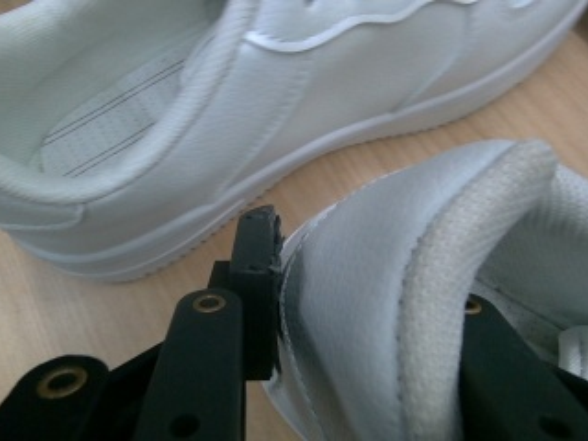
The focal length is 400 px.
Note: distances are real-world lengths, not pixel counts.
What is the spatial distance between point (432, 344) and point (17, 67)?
15.4cm

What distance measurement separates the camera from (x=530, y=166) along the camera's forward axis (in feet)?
0.231

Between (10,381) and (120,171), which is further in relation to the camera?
(10,381)

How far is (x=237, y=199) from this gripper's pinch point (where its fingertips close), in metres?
0.054

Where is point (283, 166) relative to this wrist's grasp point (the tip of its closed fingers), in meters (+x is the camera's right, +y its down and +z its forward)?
(-0.009, -0.028, 0.043)

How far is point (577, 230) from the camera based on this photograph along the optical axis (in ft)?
0.294

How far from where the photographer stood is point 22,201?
10.0cm

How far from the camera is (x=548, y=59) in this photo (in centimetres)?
20.6

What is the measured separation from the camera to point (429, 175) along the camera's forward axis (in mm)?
72

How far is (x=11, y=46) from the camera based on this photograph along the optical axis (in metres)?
0.126

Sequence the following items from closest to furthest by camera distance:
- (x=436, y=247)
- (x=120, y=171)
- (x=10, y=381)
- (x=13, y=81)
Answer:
(x=436, y=247)
(x=120, y=171)
(x=13, y=81)
(x=10, y=381)

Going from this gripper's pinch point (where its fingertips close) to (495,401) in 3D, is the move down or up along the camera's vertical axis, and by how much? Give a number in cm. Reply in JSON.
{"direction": "down", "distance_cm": 1.7}

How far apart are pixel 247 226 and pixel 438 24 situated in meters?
0.095

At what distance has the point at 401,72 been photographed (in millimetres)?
141

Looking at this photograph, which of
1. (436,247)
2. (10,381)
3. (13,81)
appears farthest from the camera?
(10,381)

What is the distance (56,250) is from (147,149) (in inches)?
2.16

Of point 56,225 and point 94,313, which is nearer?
point 56,225

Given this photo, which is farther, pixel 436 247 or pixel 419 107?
pixel 419 107

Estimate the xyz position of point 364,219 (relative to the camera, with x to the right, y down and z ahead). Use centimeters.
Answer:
(1.3, 0.0, 7.6)

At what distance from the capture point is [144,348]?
16.5 cm

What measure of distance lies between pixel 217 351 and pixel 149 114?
0.161 metres

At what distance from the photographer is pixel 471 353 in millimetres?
62

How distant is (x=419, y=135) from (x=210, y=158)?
116 mm

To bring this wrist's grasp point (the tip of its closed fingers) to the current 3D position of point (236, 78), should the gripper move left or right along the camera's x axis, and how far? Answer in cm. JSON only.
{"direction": "left", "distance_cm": 2.0}

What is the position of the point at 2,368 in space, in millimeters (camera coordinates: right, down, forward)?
(-122, 62, 162)

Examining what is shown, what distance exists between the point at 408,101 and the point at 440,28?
0.031 metres

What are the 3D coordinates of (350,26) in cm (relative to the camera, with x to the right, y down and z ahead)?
(1.5, -5.2, 10.8)
